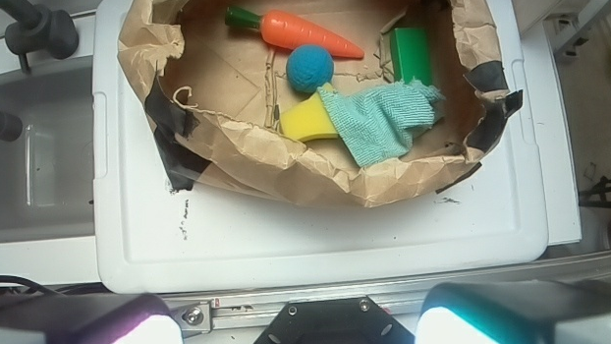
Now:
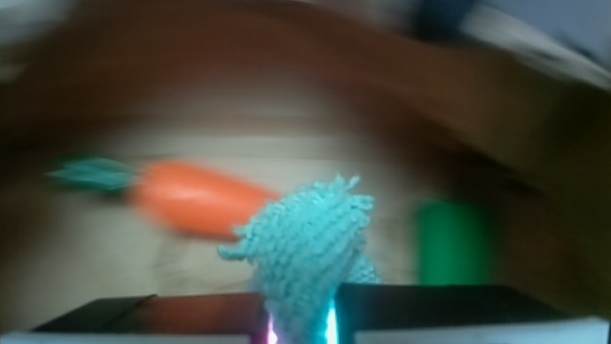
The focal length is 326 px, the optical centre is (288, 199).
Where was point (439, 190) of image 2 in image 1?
[404, 21]
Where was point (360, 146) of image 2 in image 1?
[359, 1]
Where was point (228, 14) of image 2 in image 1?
out of view
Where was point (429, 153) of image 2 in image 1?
[398, 3]
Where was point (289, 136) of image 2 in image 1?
out of view
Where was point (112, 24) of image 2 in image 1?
out of view
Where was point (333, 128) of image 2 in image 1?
out of view
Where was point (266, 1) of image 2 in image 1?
out of view
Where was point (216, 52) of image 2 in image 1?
out of view
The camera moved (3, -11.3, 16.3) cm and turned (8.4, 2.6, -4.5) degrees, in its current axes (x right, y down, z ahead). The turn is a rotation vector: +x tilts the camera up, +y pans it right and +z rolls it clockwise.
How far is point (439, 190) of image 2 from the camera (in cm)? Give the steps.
Match in image 1: (404, 21)
Lens distortion: too large to triangulate
Estimated depth ≈ 17.1 cm
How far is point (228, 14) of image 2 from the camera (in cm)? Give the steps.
Match in image 1: out of view, so can't triangulate
Estimated depth ≈ 19.1 cm
